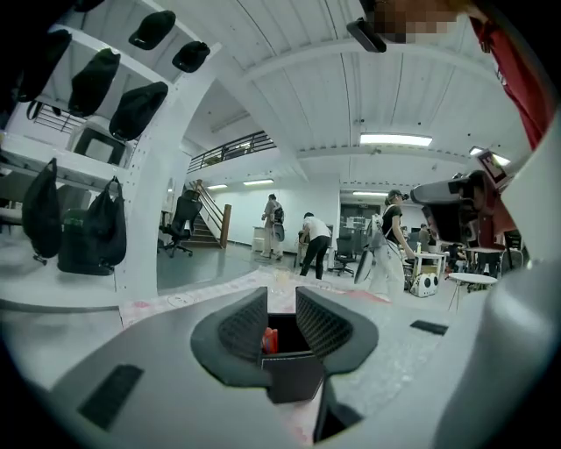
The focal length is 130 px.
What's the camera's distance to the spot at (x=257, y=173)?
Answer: 4.31 m
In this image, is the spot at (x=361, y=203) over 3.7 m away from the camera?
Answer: Yes
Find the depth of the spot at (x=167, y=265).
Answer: 1.49 m
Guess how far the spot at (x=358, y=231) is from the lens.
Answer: 5.15 m
